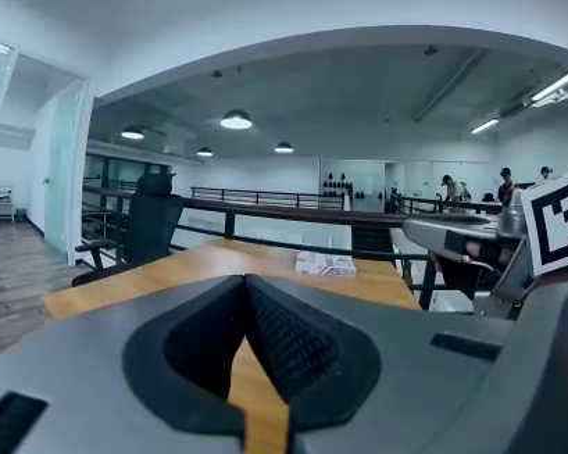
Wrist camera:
the tabletop at pixel [218, 267] distance to camera (centimeters):
93.0
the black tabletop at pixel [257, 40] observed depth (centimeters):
Can't see any black tabletop.
